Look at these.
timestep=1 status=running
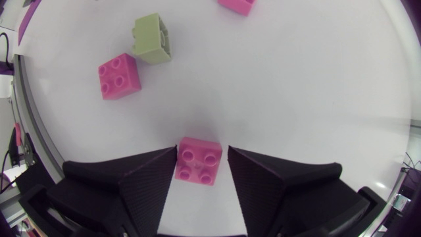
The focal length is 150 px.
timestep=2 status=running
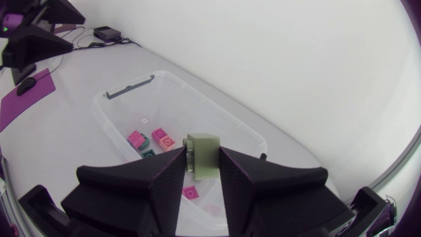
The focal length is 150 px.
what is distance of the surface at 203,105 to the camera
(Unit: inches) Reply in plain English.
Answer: It's roughly 12.1 in from the lens.
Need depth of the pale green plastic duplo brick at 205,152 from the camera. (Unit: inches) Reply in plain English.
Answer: I'd say 4.3 in.
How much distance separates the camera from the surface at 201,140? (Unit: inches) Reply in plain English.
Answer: 4.2 in, roughly.
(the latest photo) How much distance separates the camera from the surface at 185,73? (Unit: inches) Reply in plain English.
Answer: I'd say 28.1 in.
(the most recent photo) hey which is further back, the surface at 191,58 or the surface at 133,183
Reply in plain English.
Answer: The surface at 191,58, it's more distant.
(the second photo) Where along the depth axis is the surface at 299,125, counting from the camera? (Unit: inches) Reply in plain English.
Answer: I'd estimate 22.8 in.
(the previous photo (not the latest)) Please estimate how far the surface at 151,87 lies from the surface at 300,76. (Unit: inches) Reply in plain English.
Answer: Approximately 5.4 in.
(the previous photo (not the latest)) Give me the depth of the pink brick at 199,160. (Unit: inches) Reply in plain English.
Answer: Depth: 4.1 in.
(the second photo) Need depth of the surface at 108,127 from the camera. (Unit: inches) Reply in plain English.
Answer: Estimated at 7.1 in.
